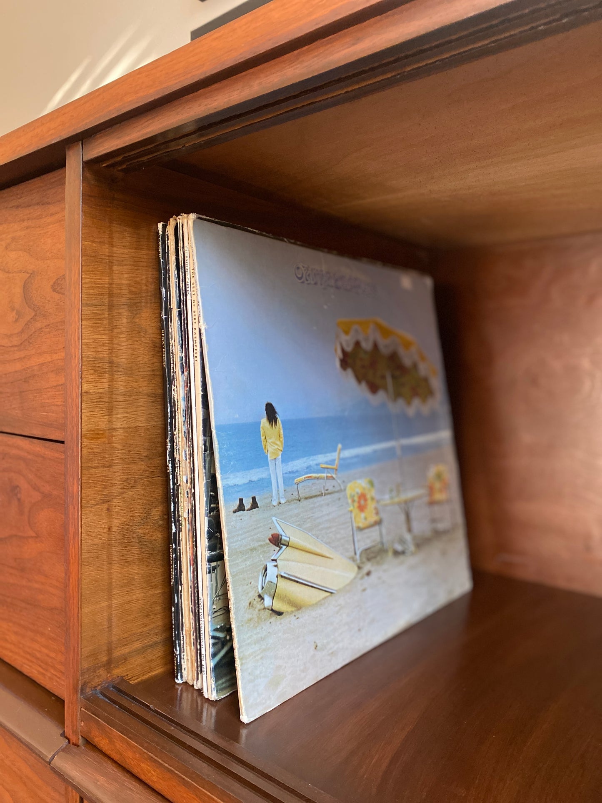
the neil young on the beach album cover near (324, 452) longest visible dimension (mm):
310
